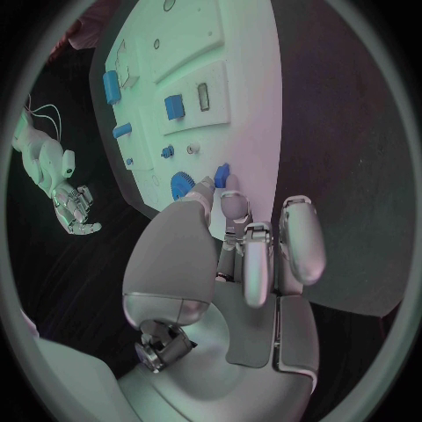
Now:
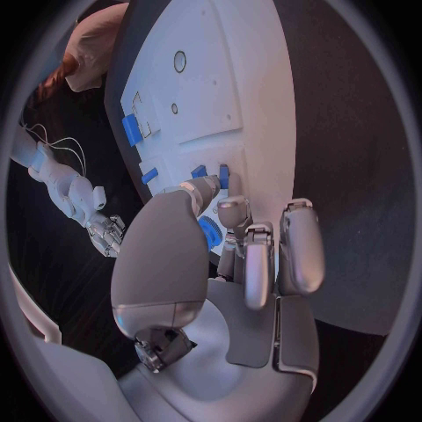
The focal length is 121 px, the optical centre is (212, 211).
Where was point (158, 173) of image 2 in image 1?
[132, 129]
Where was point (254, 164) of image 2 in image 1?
[238, 79]
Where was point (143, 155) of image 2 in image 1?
[119, 115]
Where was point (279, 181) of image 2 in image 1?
[267, 93]
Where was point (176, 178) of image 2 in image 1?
[150, 131]
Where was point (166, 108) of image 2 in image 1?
[148, 47]
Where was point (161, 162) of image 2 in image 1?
[136, 115]
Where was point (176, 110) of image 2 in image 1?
[158, 45]
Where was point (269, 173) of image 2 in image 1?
[255, 86]
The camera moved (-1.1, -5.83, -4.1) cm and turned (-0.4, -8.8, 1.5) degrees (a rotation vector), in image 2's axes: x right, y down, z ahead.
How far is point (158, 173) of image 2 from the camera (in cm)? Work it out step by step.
Match in image 1: (132, 129)
Lens distortion: too large to triangulate
Depth ≈ 24.8 cm
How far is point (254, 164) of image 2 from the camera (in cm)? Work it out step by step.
Match in image 1: (238, 79)
Lens distortion: too large to triangulate
Depth ≈ 11.8 cm
